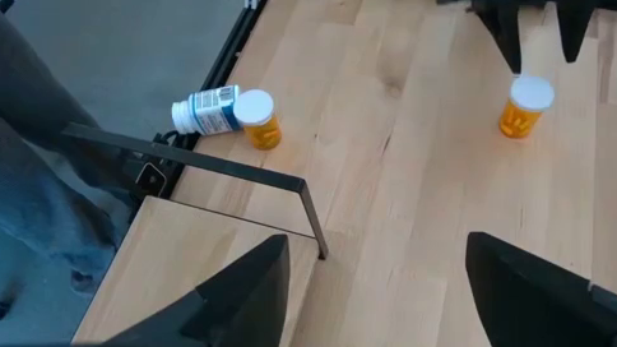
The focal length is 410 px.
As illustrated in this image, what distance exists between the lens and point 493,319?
0.087 meters

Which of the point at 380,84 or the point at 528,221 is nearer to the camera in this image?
the point at 528,221

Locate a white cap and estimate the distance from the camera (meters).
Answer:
(524, 106), 0.419 meters

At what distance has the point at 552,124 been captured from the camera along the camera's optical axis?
0.474 m

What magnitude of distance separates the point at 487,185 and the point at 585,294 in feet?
1.371

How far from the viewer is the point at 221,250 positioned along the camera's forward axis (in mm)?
412

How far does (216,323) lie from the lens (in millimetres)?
63

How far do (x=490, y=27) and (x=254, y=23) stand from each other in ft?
1.172

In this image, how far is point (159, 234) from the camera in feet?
1.401

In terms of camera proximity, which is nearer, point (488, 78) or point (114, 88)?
point (488, 78)

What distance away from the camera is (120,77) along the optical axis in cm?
162.4

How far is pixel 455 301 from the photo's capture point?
40.0 cm

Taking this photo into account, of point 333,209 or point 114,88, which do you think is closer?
point 333,209

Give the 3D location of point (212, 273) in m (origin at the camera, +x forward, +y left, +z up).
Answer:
(0.402, 0.091, -0.096)

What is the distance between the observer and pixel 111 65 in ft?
5.445

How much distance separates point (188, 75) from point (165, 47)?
19.4 centimetres

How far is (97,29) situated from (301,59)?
1.528 metres

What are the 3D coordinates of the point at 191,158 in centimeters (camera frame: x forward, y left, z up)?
(30.4, 8.3, 1.0)
